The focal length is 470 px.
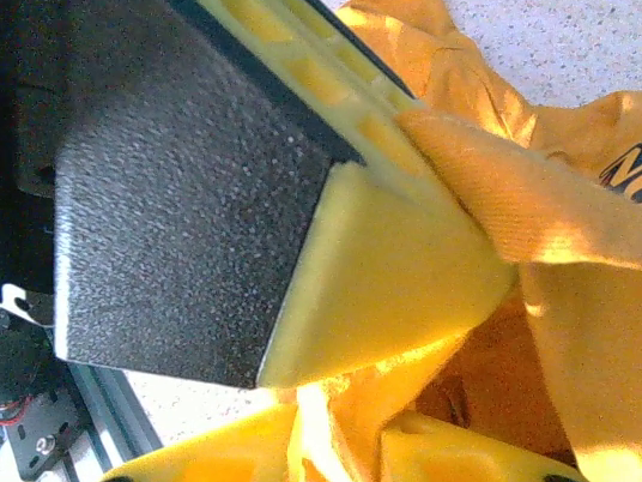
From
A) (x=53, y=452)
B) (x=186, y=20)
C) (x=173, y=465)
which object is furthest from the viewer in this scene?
(x=53, y=452)

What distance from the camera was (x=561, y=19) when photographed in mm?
336

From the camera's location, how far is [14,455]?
37.6cm

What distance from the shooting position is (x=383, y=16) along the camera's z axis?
0.394 meters

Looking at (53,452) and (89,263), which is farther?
(53,452)

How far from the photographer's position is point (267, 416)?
8.3 centimetres

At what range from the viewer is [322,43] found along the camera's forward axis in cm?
7.5

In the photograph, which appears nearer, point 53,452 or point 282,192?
point 282,192

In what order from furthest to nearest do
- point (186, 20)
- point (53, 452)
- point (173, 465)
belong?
1. point (53, 452)
2. point (173, 465)
3. point (186, 20)

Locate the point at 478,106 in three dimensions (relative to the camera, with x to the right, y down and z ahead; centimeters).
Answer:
(10.0, -8.6, 29.9)

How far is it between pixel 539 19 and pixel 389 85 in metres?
0.331

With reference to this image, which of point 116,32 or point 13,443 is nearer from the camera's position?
point 116,32

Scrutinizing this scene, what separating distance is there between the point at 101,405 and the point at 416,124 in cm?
38.5

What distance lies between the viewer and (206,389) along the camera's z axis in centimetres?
33.3

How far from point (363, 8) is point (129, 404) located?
378 mm

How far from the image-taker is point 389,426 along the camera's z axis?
78mm

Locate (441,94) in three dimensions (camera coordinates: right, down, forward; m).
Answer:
(0.080, -0.097, 0.312)

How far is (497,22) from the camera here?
0.362 meters

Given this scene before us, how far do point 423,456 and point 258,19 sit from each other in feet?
0.216

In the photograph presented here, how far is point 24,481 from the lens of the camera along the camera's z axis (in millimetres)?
372

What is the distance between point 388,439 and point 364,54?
6.6cm

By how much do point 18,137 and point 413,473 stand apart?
73 millimetres

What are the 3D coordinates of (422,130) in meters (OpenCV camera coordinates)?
(0.015, -0.016, 0.068)
